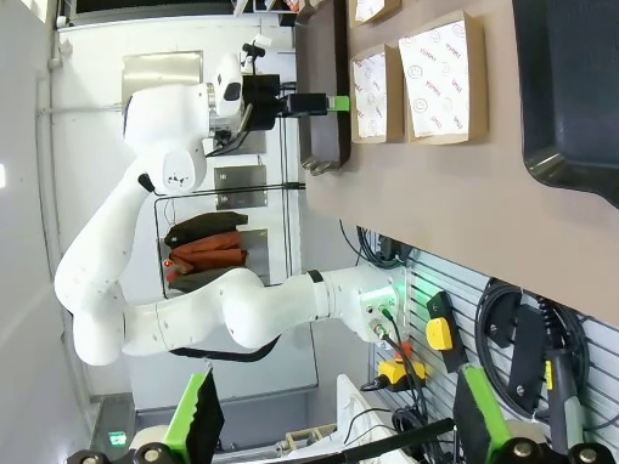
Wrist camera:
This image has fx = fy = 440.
Q: How far is the large black tray at (618,64) from where the picture was taken in metres? Format: JSON
A: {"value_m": 0.3}
Q: Estimate depth: the surface at (105,96). Report lengths in metres. Format: JSON
A: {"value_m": 3.8}
Q: How much distance separates the camera from the surface at (298,412) in metres? Format: JSON
A: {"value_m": 4.6}
Q: Depth-wise, which is further back, the surface at (162,75) or the surface at (226,84)? Format: JSON
A: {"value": "surface at (162,75)"}
